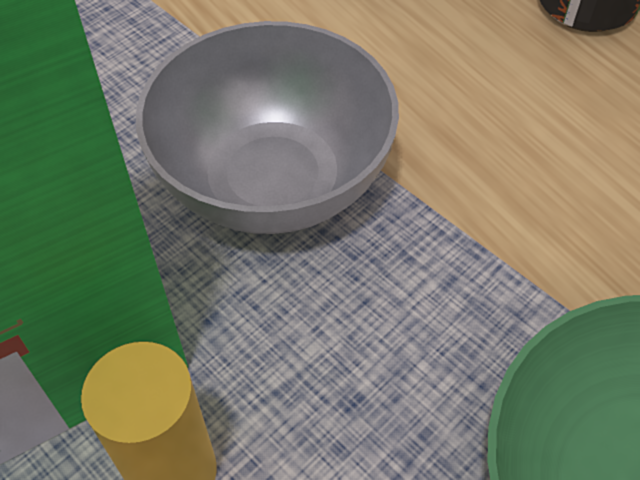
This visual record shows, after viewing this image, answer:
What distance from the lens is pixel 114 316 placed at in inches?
11.14

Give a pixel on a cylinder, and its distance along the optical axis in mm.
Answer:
(148, 414), 248 mm

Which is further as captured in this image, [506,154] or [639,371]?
[506,154]

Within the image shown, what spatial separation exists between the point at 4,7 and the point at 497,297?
0.823ft

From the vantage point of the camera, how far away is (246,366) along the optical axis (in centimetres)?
34.1

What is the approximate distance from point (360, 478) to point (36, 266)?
0.151 metres

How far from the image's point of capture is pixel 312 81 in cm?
40.9

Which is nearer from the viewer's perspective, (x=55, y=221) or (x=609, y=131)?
(x=55, y=221)

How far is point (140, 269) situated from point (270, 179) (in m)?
0.136

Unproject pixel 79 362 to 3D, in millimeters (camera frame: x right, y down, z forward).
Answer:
(-89, 45, 293)

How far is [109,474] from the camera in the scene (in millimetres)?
314

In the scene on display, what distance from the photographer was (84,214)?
0.776 ft

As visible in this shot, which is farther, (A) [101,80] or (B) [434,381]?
(A) [101,80]

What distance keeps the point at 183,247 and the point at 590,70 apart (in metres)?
0.250

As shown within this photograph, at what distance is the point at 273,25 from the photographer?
395mm

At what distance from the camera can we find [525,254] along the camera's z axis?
37.6cm

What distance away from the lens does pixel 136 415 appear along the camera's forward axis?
24.8cm

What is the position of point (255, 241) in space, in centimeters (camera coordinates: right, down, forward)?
(-3.1, 0.1, 37.9)
